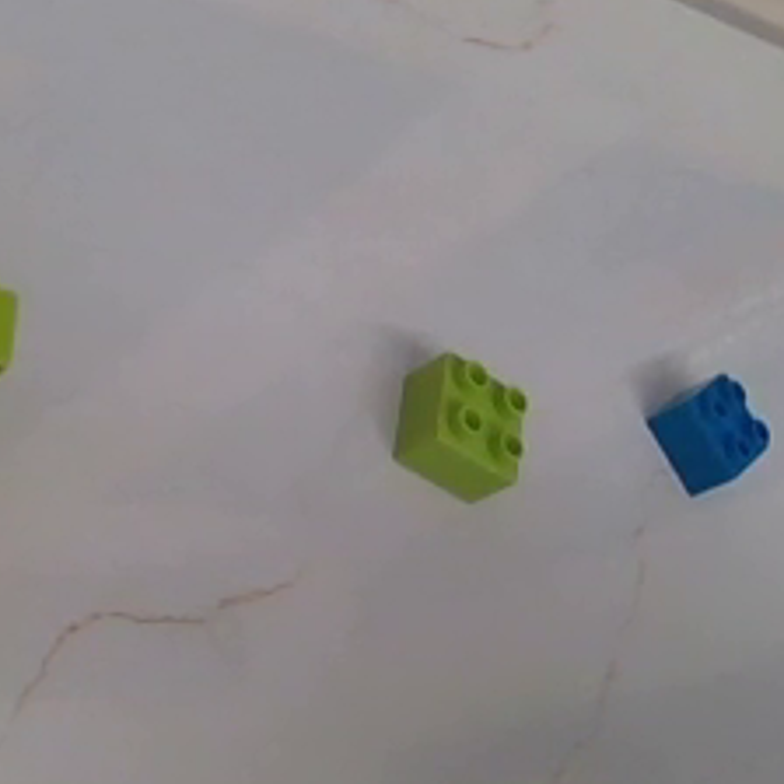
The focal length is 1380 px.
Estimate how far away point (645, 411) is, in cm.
47.9
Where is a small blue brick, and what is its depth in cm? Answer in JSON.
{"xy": [712, 439], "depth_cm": 46.6}
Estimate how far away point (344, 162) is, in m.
0.429
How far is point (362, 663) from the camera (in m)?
0.366
